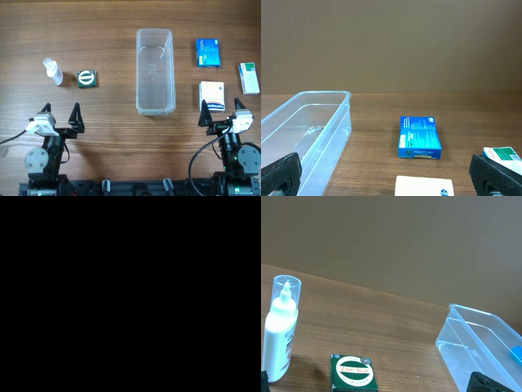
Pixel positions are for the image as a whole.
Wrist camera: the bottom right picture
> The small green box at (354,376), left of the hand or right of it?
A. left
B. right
A
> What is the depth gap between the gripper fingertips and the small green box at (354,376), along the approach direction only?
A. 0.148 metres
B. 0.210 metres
A
